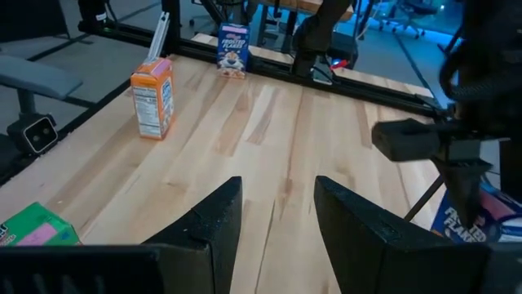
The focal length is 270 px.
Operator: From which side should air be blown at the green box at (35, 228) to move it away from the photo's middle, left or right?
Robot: Right
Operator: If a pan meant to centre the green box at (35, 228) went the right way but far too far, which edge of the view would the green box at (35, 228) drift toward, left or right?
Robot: Right
